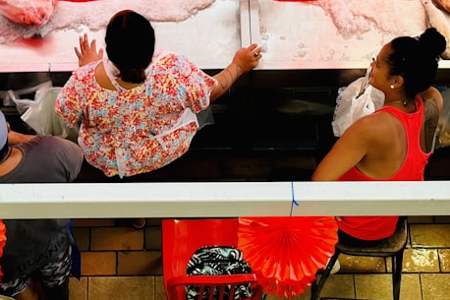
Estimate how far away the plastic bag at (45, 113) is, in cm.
428.1
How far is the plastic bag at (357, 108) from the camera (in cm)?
423.0
